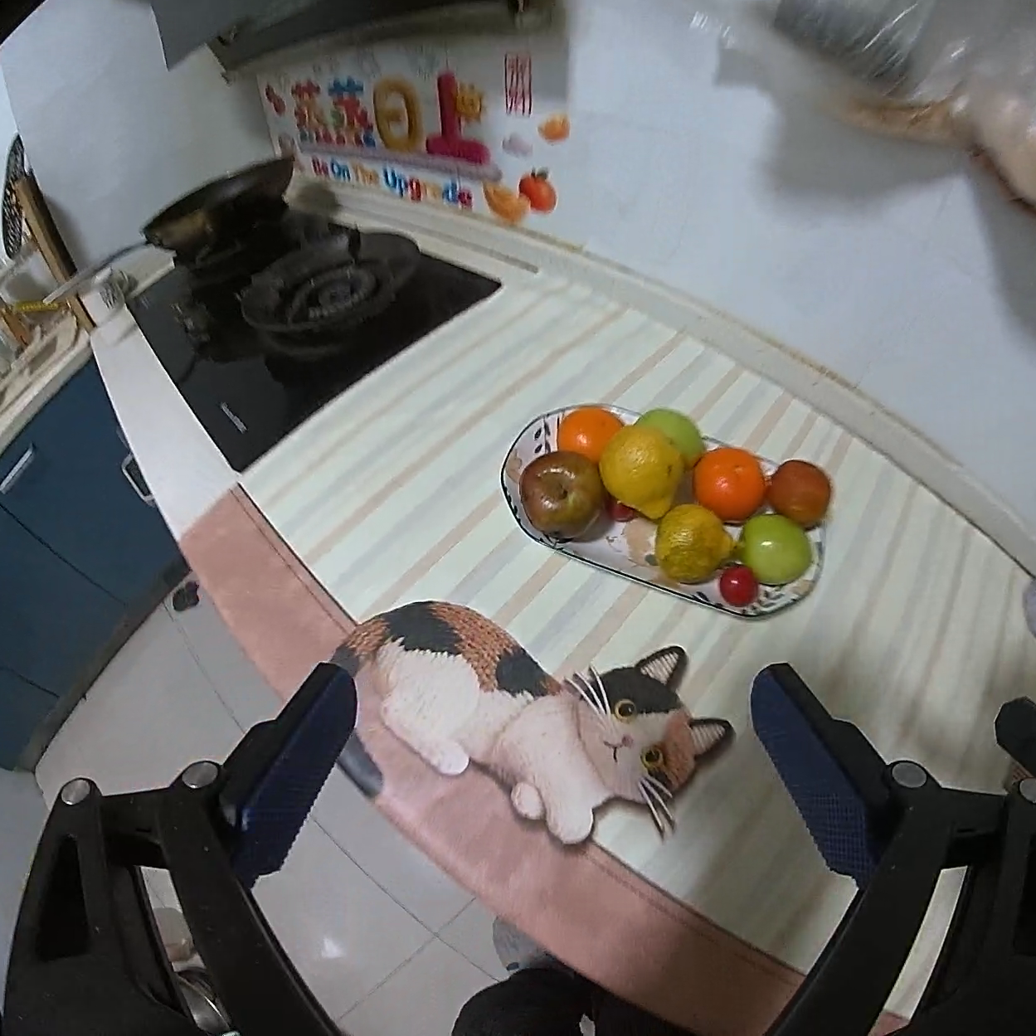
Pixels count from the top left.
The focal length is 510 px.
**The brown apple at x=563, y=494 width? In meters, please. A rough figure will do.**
0.06 m

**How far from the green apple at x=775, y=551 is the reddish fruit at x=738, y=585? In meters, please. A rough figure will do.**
0.04 m

